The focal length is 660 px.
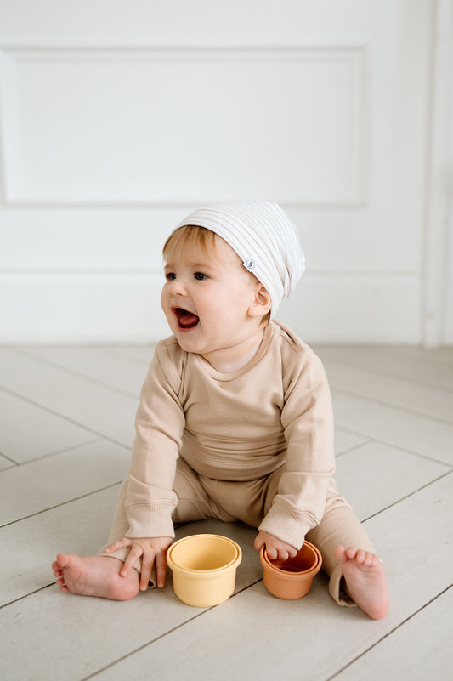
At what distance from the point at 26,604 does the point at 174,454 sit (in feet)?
0.84

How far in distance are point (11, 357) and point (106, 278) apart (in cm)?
36

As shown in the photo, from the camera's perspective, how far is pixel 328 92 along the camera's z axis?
1.83 meters

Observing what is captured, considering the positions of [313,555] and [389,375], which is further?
[389,375]

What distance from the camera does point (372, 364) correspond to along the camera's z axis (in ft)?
5.92

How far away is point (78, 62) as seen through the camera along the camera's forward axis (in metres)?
1.85

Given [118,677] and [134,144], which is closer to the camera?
[118,677]

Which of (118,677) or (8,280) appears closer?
(118,677)

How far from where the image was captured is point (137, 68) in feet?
6.04

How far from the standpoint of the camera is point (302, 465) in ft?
2.77

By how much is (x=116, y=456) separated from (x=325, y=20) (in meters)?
1.33

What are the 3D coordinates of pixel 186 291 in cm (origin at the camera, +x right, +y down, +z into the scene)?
(-5, -6, 83)

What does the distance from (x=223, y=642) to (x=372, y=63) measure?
160cm

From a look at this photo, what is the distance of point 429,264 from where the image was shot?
75.8 inches

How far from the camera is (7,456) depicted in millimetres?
1211

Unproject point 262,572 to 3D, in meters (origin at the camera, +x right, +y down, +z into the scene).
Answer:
(0.05, 0.31, 0.87)

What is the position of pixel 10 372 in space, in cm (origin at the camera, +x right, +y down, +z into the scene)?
(-56, 8, 170)

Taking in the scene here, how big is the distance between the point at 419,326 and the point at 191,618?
141cm

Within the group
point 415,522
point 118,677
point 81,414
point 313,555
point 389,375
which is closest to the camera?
point 118,677

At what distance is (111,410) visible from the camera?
4.73 feet

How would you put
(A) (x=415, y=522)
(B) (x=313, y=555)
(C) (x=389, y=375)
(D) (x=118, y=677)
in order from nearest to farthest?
(D) (x=118, y=677)
(B) (x=313, y=555)
(A) (x=415, y=522)
(C) (x=389, y=375)

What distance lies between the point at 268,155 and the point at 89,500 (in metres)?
1.19

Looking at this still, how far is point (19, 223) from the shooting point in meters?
1.95
